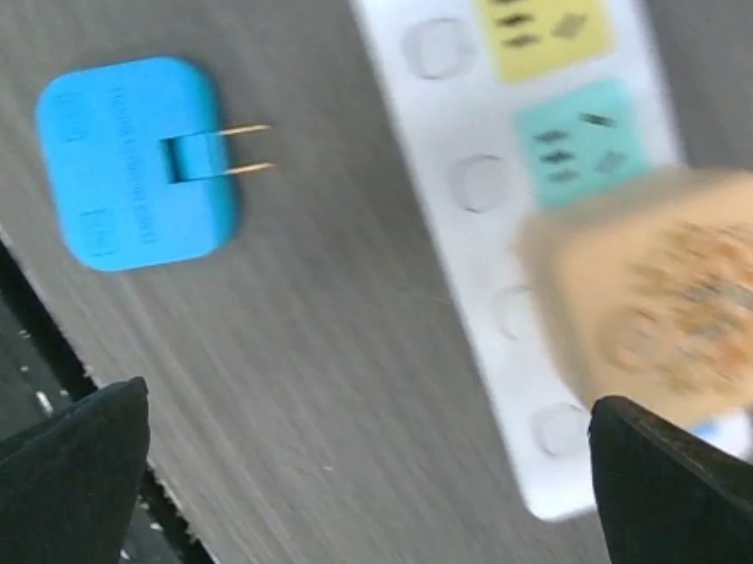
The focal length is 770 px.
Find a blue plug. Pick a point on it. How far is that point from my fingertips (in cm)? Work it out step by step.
Where the fingertips would meet: at (364, 409), depth ≈ 14.9 cm
Blue plug: at (138, 167), depth ≈ 24.8 cm
Forward = object depth − fingertip depth = 24.8 − 14.9 = 9.9 cm
Right of the fingertips ≈ -7.5 cm
Down from the fingertips ≈ -6.7 cm
Distance = √(forward² + right² + down²) = √(9.9² + (-7.5)² + (-6.7)²) = 14.1 cm
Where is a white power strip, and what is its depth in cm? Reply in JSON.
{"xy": [511, 161], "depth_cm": 23.1}
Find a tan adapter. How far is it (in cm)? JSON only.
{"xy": [681, 289], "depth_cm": 17.9}
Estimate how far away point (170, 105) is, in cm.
24.4
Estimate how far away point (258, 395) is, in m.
0.280
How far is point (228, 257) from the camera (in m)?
0.269
